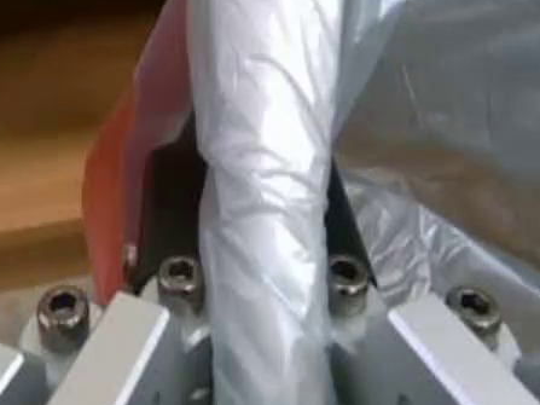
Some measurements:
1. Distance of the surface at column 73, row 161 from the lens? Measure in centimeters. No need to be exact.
around 46 cm
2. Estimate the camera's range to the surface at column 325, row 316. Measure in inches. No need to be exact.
around 4 in
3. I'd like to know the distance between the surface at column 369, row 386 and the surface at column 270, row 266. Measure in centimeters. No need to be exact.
around 2 cm
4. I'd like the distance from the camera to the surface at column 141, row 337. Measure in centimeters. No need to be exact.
around 9 cm
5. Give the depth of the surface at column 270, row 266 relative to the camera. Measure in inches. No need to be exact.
around 4 in
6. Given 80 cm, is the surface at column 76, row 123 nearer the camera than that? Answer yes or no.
yes
